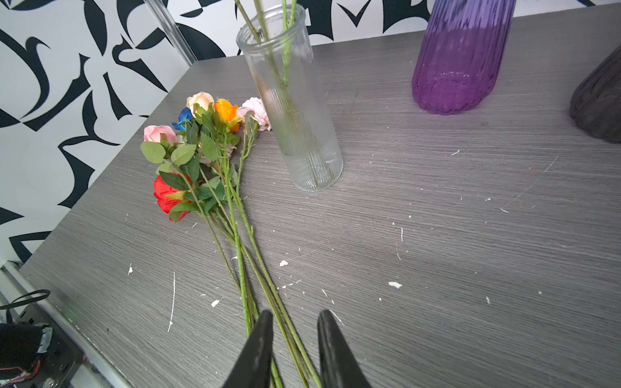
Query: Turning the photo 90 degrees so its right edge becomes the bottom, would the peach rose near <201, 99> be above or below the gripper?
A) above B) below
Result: A
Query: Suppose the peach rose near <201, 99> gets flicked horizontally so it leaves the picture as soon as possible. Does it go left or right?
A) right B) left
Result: B
